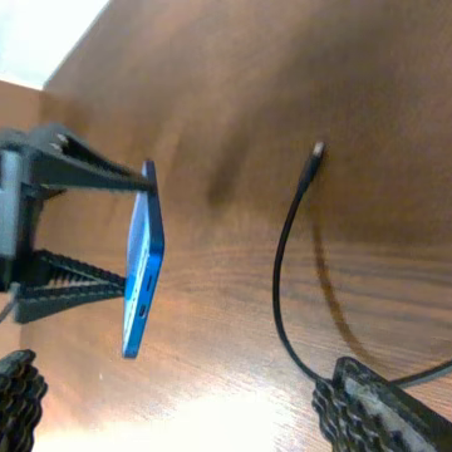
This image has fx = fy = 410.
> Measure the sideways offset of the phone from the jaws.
left: 23 mm
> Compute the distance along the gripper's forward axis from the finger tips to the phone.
around 137 mm
